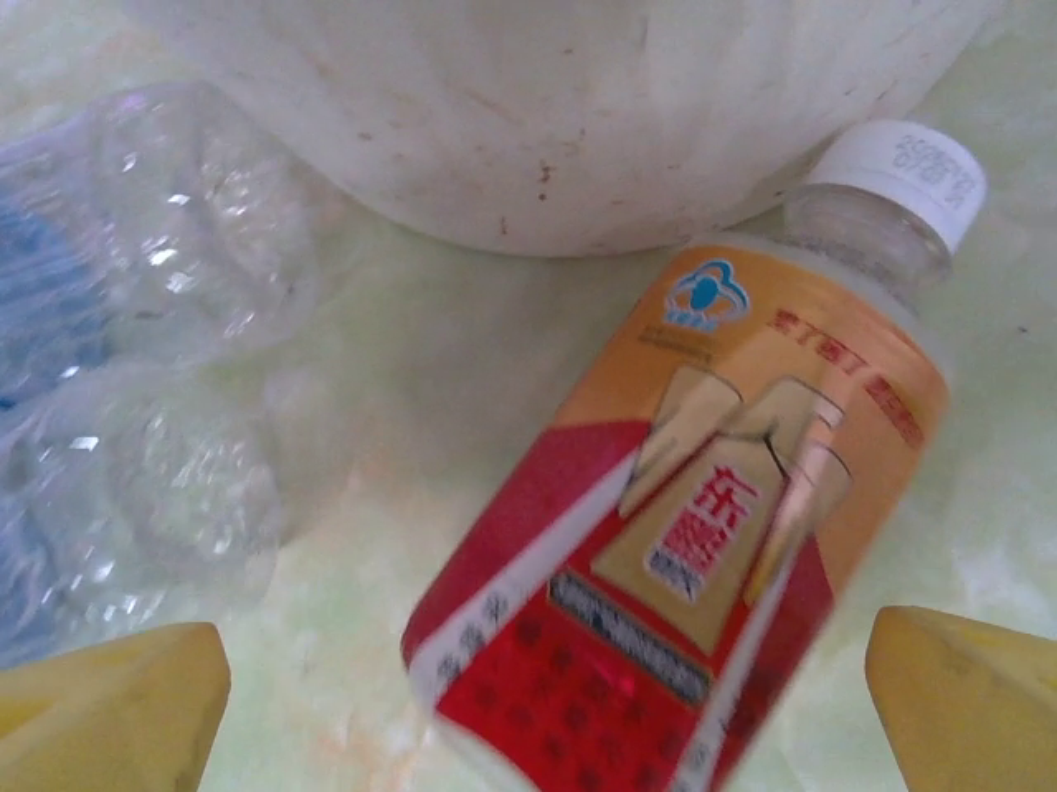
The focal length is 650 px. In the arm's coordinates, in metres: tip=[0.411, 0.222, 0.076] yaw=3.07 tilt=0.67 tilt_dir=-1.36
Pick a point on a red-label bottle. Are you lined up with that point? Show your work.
Red-label bottle: pixel (677, 546)
Where the gripper would land if lowered straight down: (548, 645)
Gap right in the image ≈ 0.019 m
Gap up in the image ≈ 0.014 m
Image right, in the arm's axes = (cos(yaw), sin(yaw)) = (cos(3.07), sin(3.07)) = (-0.997, 0.072)
Image up, in the arm's axes = (-sin(yaw), cos(yaw)) = (-0.072, -0.997)
Move = gap right * image right + gap up * image up = 0.019 * (-0.997, 0.072) + 0.014 * (-0.072, -0.997) = (-0.020, -0.013) m
Goal = tip + move = (0.411, 0.222) + (-0.020, -0.013) = (0.391, 0.209) m
Distance to move = sqrt((-0.020)^2 + (-0.013)^2) = 0.024 m
Lined up (within 0.02 m)? 0.024 >= 0.02, so no
